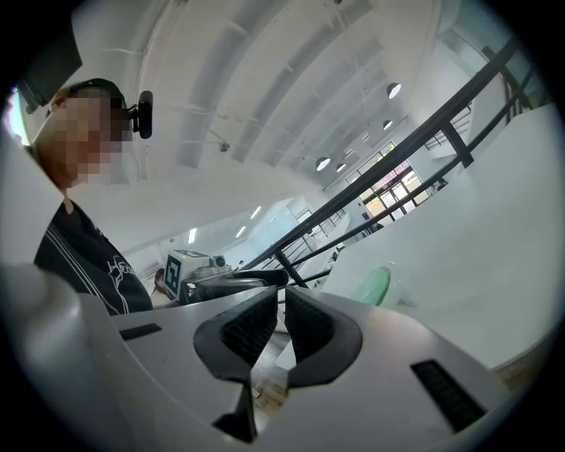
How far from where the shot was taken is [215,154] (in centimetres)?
320.8

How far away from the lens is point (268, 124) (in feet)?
11.10

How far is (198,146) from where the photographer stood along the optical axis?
2.50 metres

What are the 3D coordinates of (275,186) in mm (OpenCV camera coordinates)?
(-287, -1500, 5114)

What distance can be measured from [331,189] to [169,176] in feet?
25.18

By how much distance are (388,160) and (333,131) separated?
19.910ft

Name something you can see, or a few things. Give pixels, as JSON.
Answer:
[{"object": "soap", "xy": [371, 287]}]

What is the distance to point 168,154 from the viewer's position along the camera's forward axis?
2.12 m

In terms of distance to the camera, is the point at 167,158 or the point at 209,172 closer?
the point at 167,158

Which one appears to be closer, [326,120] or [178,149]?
[178,149]

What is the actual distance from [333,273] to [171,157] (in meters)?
3.61

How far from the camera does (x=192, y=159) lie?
2.69 meters

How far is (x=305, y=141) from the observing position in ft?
16.15

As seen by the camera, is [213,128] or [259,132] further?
[259,132]

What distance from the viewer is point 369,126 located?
5.20m

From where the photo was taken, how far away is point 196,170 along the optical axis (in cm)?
301.8

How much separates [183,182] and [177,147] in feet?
2.76

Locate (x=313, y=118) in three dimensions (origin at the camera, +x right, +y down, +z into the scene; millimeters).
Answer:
(1062, -3686, 3856)
